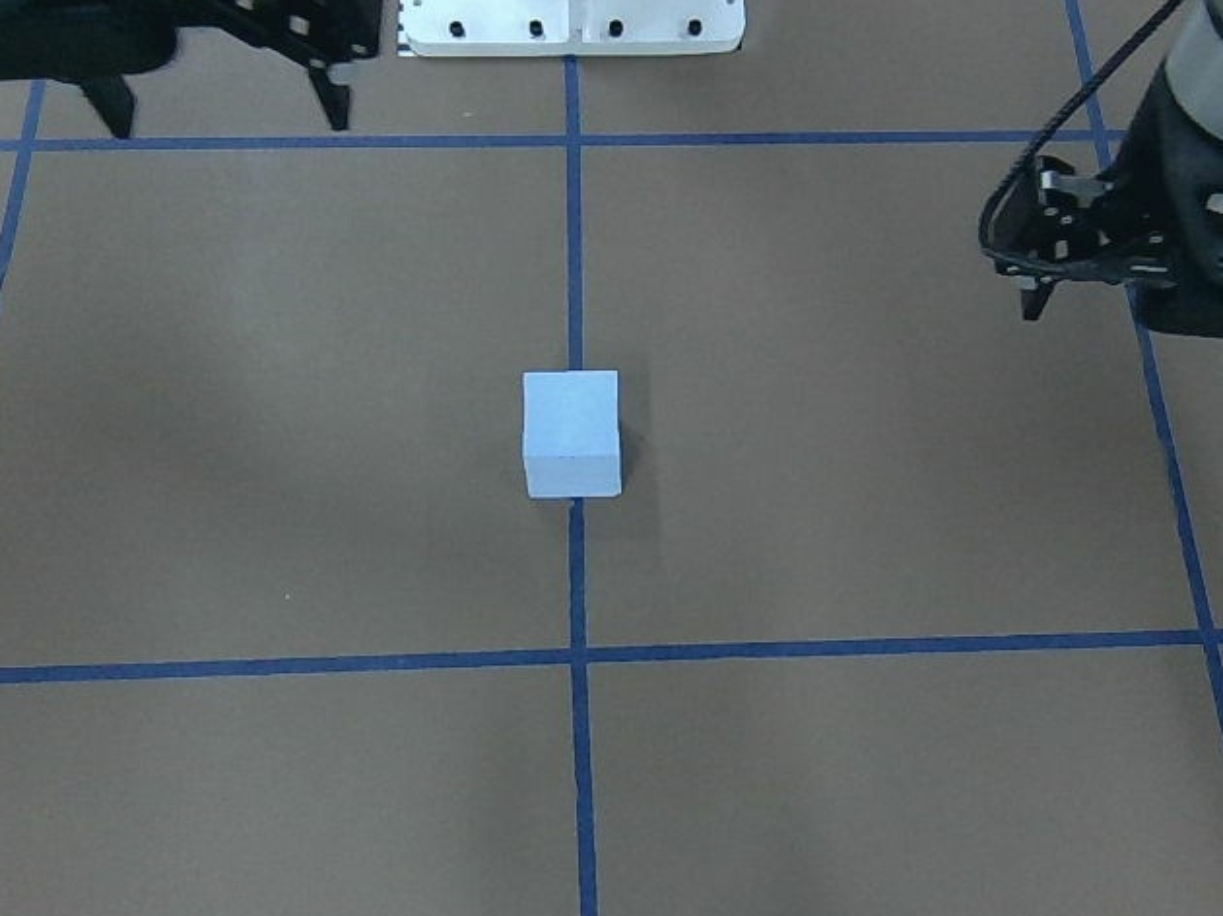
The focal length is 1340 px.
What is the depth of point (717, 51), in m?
1.032
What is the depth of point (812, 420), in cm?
91.1
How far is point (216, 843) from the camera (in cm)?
78.0
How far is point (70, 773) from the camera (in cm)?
79.1
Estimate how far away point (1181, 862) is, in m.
0.803
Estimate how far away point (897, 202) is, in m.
0.988
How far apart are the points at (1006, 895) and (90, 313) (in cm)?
70.6
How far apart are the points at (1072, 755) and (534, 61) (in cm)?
63.3
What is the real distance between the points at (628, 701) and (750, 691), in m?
0.076
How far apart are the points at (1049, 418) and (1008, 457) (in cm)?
4.5
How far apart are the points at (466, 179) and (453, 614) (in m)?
0.333
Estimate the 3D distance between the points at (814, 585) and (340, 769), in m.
0.314
